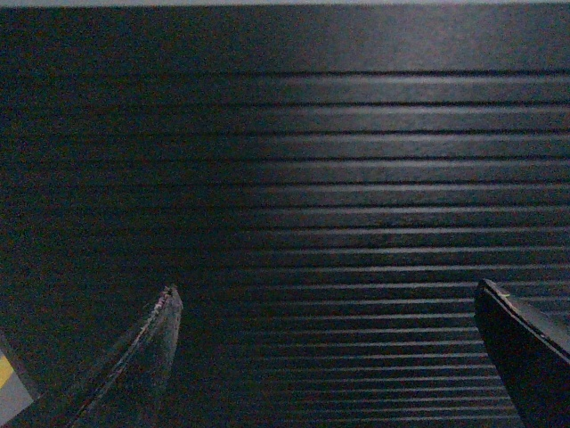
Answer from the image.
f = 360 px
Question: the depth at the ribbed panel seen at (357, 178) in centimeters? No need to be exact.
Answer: It's about 30 centimetres away.

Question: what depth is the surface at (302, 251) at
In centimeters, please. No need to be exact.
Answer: It's 34 centimetres away.

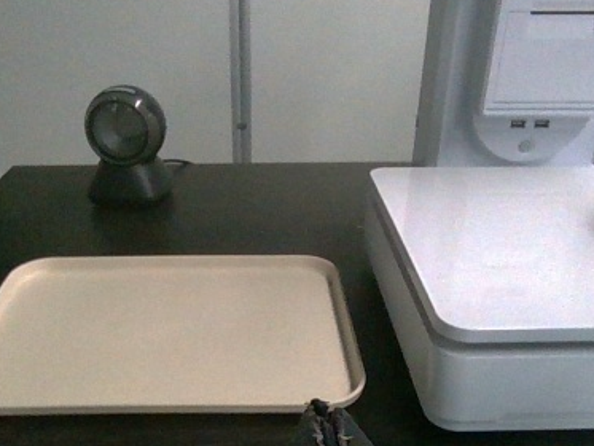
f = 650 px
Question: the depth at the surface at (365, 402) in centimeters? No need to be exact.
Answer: It's about 43 centimetres away.

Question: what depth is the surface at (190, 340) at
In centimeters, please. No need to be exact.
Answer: It's 50 centimetres away.

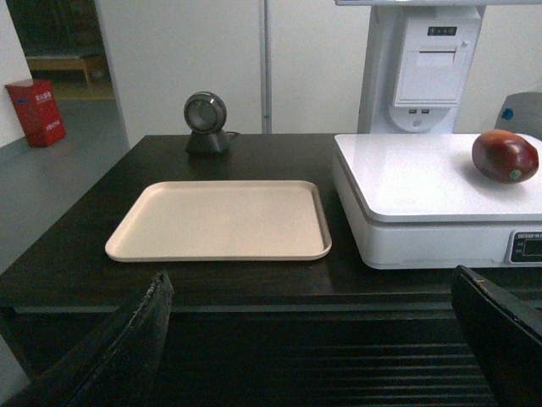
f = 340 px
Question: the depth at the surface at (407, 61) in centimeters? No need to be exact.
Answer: It's about 58 centimetres away.

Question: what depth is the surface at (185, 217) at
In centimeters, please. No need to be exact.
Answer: It's 53 centimetres away.

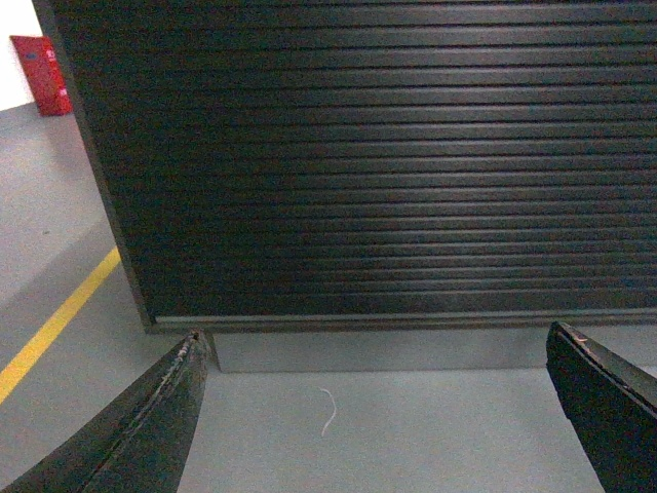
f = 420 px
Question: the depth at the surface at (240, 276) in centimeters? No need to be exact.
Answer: It's about 65 centimetres away.

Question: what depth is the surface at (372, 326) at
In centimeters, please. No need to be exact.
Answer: It's 70 centimetres away.

